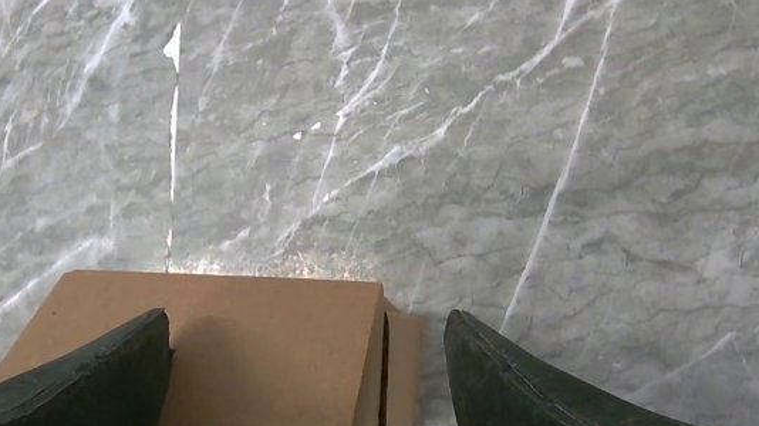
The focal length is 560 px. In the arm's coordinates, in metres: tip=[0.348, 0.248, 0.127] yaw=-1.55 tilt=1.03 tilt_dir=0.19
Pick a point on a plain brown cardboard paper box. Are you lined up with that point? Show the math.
Plain brown cardboard paper box: pixel (289, 412)
Going straight down, the gripper lands at: (306, 326)
Gap right in the picture ~ -0.001 m
Gap up in the picture ~ -0.021 m
Picture right, in the arm's axes = (cos(yaw), sin(yaw)) = (cos(-1.55), sin(-1.55)) = (0.021, -1.000)
Picture up, in the arm's axes = (-sin(yaw), cos(yaw)) = (1.000, 0.021)
Move = gap right * picture right + gap up * picture up = -0.001 * (0.021, -1.000) + (-0.021) * (1.000, 0.021) = (-0.021, 0.001) m
New position = tip + move = (0.348, 0.248) + (-0.021, 0.001) = (0.327, 0.249) m
Length of the move = sqrt((-0.021)**2 + 0.001**2) = 0.021 m
Lined up (within 0.02 m)? 0.021 >= 0.02, so no
